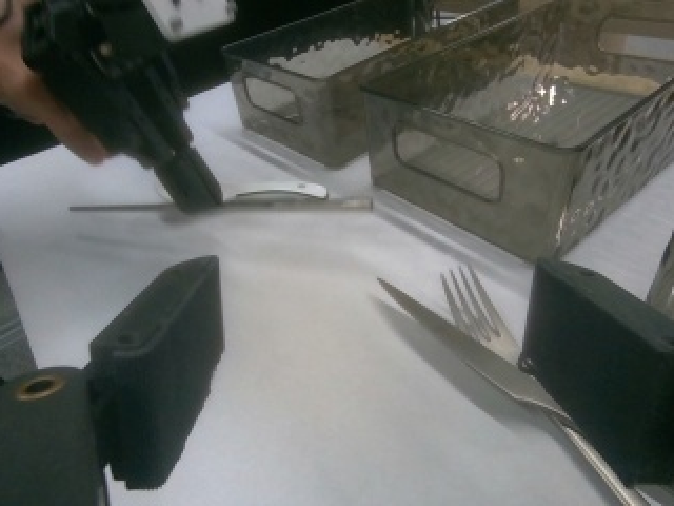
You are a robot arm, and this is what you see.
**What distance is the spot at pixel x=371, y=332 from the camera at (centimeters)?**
Roughly 24.4 centimeters from the viewpoint.

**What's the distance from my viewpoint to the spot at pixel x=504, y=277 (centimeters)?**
26.2 centimeters.

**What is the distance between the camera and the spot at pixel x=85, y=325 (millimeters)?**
Close to 275 millimeters.

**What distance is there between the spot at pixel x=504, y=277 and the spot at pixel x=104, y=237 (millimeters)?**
They're about 286 millimeters apart.

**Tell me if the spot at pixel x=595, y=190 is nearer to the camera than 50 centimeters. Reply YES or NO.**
YES

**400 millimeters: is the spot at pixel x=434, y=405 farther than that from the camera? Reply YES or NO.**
NO

